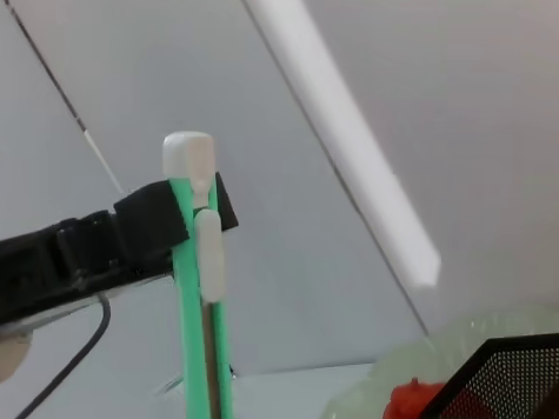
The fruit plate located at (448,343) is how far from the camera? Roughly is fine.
The camera is 0.60 m from the fruit plate located at (448,343).
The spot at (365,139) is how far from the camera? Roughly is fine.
The camera is 0.64 m from the spot at (365,139).
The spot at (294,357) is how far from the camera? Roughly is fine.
The camera is 0.89 m from the spot at (294,357).
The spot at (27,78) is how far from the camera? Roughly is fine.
The camera is 0.96 m from the spot at (27,78).
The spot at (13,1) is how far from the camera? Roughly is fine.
The camera is 0.95 m from the spot at (13,1).
